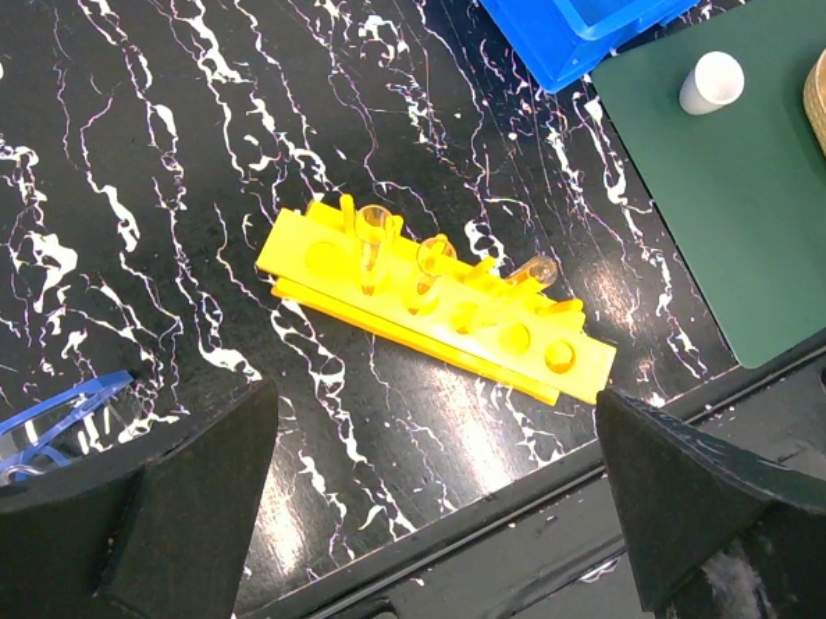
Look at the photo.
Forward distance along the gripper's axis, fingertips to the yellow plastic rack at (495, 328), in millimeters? 137 millimeters along the approach axis.
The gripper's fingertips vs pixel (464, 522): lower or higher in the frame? The gripper's fingertips are higher in the frame.
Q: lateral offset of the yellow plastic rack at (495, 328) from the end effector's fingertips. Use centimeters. For the yellow plastic rack at (495, 328): 3.1 centimeters to the right.
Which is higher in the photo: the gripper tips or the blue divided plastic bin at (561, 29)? In the photo, the blue divided plastic bin at (561, 29) appears higher than the gripper tips.
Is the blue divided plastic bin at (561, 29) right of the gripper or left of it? Pretty sure it's right.
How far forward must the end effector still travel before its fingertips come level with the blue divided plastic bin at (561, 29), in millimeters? Around 338 millimeters forward.
